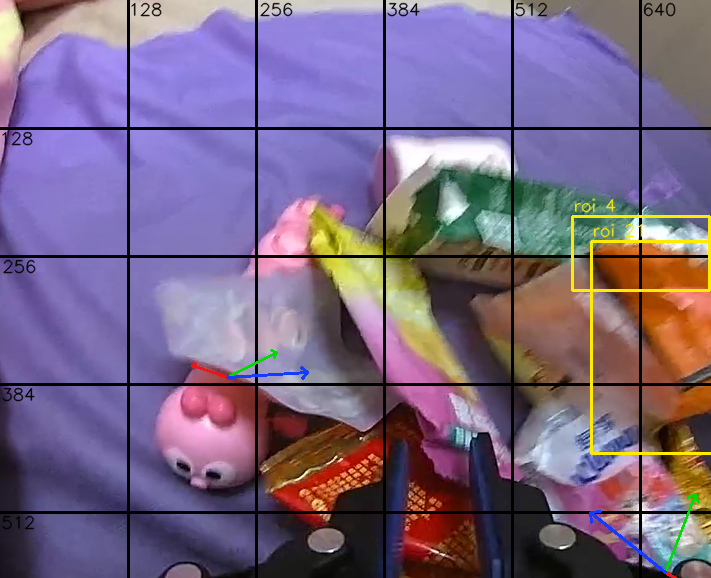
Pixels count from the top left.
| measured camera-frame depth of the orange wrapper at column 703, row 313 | 4.5 in |
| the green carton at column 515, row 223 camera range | 6.9 in |
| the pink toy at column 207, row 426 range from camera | 4.9 in |
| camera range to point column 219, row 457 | 4.8 in |
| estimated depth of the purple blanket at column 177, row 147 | 9.3 in |
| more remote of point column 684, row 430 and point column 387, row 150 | Point column 387, row 150 |
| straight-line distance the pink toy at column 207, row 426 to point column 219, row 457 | 0.4 in |
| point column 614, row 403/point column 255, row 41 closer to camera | Point column 614, row 403 |
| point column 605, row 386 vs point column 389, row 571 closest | Point column 389, row 571 |
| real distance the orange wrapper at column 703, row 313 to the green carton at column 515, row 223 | 3.3 in |
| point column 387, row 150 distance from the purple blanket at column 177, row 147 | 4.6 in |
